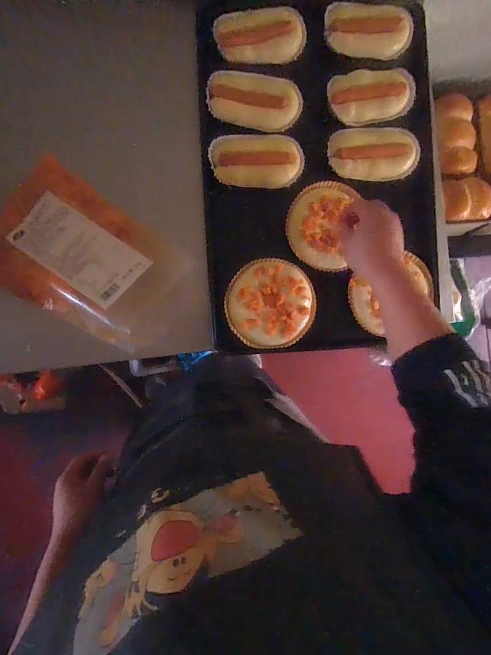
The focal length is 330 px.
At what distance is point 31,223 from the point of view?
509 millimetres

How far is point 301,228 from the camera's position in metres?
0.568

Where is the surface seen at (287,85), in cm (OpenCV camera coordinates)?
(6.9, -39.9, 55.2)

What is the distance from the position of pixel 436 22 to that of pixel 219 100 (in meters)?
0.508

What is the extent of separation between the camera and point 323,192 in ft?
1.872

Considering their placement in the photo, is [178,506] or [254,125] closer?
[178,506]

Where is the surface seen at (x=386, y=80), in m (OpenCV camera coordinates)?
(0.245, -0.429, 0.582)

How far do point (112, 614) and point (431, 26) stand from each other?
103.0 centimetres

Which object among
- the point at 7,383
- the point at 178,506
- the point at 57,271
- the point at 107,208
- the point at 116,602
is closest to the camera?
the point at 116,602

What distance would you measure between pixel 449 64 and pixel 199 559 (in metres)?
1.050

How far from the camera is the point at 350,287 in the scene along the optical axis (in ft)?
1.915

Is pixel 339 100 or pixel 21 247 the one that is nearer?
pixel 21 247

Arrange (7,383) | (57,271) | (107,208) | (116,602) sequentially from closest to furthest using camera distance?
(116,602) → (57,271) → (107,208) → (7,383)

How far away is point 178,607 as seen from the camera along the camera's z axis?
0.193m

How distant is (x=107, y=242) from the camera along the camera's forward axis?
492 mm

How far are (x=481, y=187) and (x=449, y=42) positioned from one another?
313 millimetres

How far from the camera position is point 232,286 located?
564 millimetres

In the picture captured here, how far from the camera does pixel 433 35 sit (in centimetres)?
69.2

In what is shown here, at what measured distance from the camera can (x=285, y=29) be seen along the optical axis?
56.1 centimetres

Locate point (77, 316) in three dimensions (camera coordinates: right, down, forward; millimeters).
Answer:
(-251, -16, 499)

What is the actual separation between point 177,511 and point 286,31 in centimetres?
71.9

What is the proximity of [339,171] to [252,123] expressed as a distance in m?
0.171

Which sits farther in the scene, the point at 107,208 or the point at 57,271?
the point at 107,208
